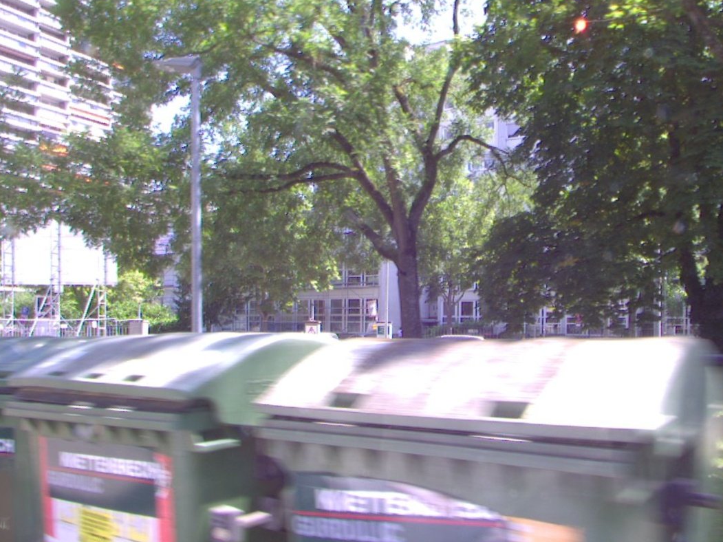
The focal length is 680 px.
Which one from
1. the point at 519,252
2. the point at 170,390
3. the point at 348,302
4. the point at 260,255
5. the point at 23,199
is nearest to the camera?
the point at 170,390

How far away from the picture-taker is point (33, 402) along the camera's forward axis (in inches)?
117

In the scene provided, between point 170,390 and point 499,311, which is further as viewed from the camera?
point 499,311

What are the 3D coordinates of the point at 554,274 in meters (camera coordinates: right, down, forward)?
(5.08, 0.07, 17.42)

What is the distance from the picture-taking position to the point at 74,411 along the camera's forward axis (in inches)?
104

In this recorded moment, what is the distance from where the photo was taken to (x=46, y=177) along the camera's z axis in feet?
37.1

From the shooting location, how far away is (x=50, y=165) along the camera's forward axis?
11065 mm

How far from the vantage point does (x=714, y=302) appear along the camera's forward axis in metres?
15.4

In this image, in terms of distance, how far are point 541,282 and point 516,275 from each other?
2.07 metres

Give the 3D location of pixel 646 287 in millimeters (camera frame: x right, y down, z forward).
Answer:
(6826, 357, 15608)

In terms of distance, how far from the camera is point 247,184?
14178 mm

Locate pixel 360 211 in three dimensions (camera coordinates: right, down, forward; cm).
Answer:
(0, -137, 1667)

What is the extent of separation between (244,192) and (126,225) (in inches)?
115

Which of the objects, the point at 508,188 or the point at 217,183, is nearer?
the point at 217,183

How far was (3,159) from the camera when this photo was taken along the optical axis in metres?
12.3

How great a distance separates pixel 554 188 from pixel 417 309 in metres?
6.76

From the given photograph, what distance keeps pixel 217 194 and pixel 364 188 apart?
6.48 metres

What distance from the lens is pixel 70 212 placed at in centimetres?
1301

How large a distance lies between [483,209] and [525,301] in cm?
336

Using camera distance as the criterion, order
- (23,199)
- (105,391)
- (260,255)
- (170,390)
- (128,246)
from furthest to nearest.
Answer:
1. (260,255)
2. (128,246)
3. (23,199)
4. (105,391)
5. (170,390)

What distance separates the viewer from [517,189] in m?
21.7

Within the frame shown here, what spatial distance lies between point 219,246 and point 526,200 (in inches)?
382
